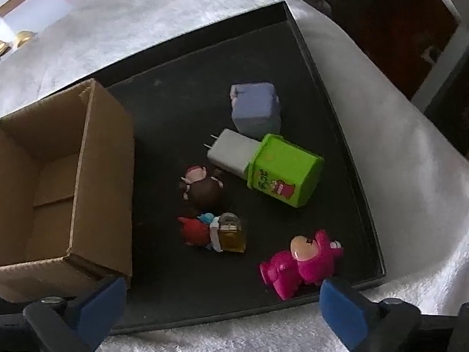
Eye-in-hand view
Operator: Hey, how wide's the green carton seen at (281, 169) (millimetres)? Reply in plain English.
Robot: Probably around 55 mm.
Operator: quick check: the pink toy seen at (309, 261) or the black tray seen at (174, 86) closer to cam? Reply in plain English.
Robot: The closer one is the pink toy.
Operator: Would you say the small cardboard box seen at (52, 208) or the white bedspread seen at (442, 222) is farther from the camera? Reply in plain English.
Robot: My answer is the small cardboard box.
